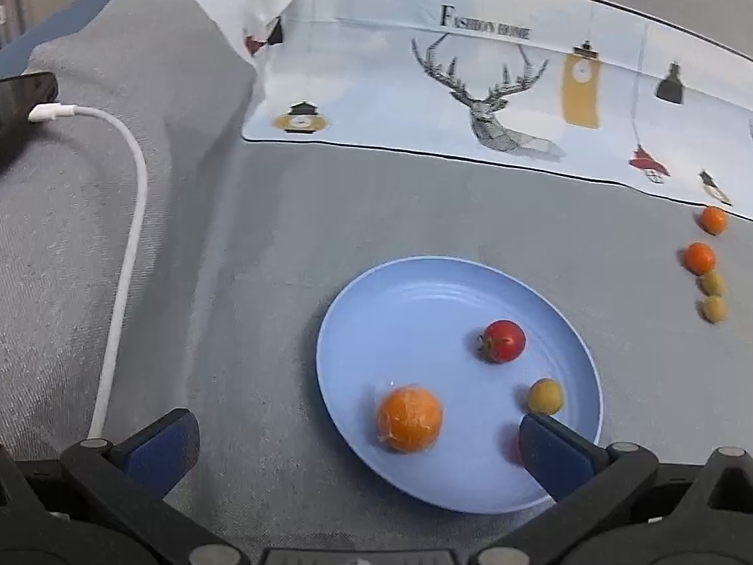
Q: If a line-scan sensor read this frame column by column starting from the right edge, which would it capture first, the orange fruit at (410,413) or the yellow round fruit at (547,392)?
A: the yellow round fruit
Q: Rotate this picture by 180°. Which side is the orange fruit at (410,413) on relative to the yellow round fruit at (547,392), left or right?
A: right
